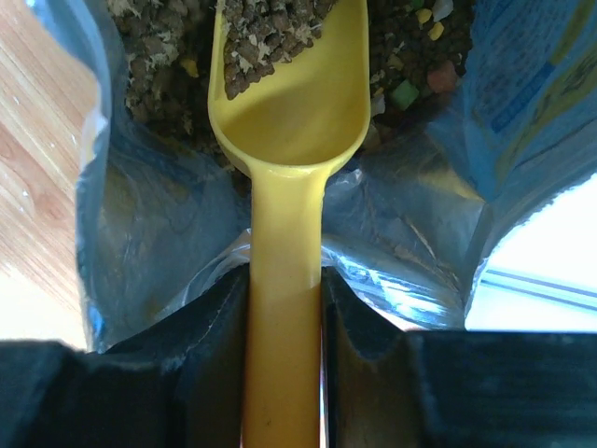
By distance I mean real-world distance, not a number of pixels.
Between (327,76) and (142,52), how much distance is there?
76 mm

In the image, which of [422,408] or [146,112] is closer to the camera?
[422,408]

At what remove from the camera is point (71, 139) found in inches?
9.19

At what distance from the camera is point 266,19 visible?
0.494 feet

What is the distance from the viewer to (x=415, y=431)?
35 millimetres

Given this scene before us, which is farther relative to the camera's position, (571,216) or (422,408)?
(571,216)

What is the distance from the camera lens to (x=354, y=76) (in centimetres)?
14.8

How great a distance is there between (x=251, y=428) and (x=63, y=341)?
0.631ft

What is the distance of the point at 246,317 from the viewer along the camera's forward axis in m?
0.125

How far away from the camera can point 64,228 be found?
0.238 metres

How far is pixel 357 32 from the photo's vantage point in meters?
0.152

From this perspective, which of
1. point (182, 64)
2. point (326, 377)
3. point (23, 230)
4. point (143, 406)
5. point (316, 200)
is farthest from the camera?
point (23, 230)

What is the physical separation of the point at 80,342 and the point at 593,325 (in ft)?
2.197

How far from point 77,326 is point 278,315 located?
19.4cm

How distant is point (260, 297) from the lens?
11.7 centimetres

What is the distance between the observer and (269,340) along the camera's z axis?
0.113 metres

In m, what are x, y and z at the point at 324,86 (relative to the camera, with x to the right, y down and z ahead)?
(0.010, -0.052, 0.150)

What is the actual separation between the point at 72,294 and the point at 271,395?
0.191 metres

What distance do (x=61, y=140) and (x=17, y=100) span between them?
0.028 metres

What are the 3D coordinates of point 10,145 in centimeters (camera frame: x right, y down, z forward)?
(-15.5, -4.2, 21.4)

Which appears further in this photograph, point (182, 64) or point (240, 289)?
point (182, 64)

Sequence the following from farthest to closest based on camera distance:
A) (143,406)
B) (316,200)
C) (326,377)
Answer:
(316,200)
(326,377)
(143,406)

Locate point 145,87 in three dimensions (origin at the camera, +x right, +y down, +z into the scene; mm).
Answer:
(-64, -57, 167)
